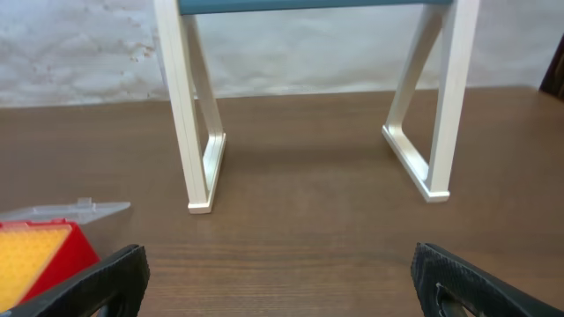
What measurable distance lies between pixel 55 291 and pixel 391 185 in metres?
0.36

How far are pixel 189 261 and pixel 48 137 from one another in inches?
16.41

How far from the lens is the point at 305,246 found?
11.88 inches

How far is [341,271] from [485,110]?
45.4 centimetres

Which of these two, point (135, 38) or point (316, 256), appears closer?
point (316, 256)

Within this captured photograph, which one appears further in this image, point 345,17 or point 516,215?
point 345,17

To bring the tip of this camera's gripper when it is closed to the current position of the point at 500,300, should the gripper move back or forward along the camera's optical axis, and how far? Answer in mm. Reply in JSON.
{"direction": "back", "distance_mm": 34}

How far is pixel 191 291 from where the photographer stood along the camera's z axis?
0.875ft

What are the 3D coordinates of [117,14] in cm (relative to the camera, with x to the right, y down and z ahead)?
(-30.3, -27.2, 53.4)

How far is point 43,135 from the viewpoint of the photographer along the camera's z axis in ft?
1.71

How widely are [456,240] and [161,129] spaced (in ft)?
1.55

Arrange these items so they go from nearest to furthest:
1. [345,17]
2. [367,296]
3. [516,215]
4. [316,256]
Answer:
[367,296] < [316,256] < [516,215] < [345,17]

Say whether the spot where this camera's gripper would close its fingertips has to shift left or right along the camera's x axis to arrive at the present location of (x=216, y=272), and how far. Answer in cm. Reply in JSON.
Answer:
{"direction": "left", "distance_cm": 6.3}

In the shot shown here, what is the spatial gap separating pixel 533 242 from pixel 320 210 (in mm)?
218

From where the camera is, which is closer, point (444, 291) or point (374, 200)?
point (444, 291)

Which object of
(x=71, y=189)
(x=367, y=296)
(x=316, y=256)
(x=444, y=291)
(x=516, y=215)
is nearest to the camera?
(x=444, y=291)

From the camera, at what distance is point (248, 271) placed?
0.28 m

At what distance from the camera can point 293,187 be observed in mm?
378

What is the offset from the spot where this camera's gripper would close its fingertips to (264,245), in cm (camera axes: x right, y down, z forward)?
(-1.7, 6.0, 20.7)

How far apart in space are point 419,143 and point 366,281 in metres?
0.27

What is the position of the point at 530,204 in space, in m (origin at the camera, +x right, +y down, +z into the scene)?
(0.292, 0.052, 0.333)

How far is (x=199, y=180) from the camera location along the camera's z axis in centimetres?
33.4

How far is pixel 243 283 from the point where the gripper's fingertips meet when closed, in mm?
194

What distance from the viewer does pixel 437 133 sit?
0.31 m

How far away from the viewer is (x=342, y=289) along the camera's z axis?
261 mm

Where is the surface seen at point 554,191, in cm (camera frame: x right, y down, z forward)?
(33.4, 3.8, 34.9)

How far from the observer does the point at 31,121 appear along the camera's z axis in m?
0.57
